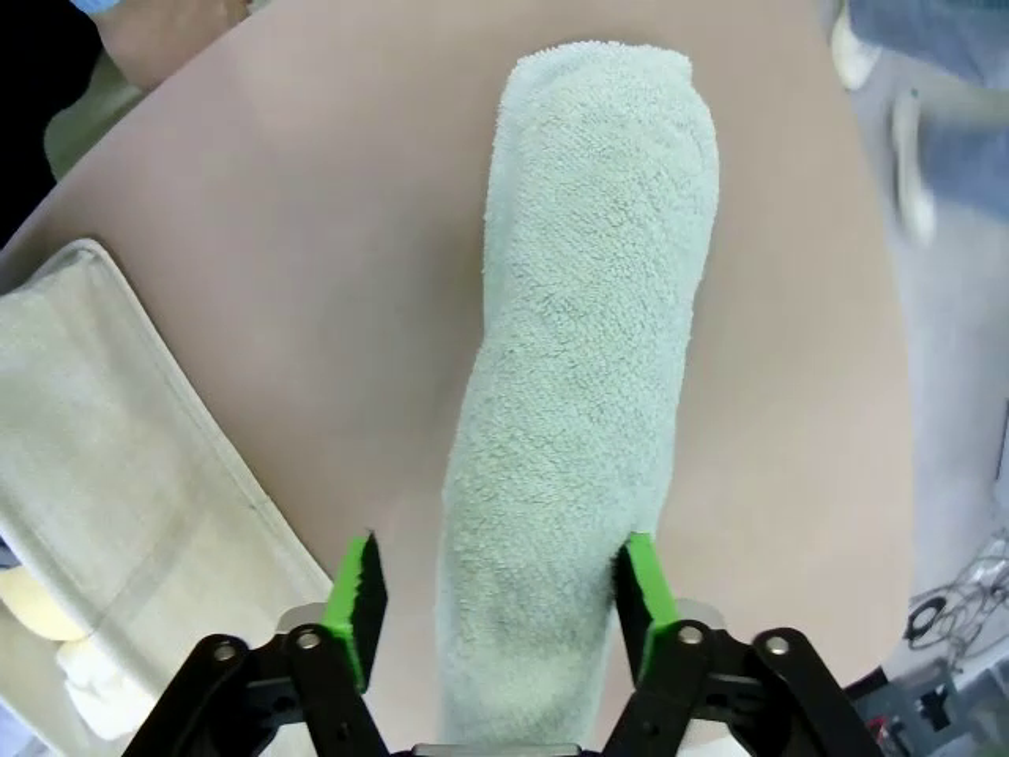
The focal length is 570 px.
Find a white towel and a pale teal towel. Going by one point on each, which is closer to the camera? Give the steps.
White towel: at (134, 511), depth ≈ 20.2 cm
Pale teal towel: at (604, 166), depth ≈ 16.8 cm
Comparison: 16.8 < 20.2
Answer: pale teal towel
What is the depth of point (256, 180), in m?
0.224
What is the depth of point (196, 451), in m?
0.254
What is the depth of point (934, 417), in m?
1.319
